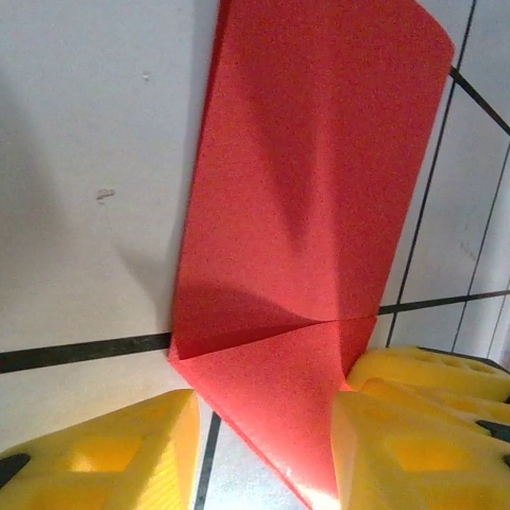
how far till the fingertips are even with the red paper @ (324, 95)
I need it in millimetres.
~53 mm.
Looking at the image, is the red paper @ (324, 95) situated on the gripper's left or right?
Right.
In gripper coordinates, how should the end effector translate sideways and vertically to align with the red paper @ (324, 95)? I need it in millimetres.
17 mm right and 61 mm up.
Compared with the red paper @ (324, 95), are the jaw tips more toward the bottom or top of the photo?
Bottom.
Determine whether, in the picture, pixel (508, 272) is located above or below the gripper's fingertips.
Above.
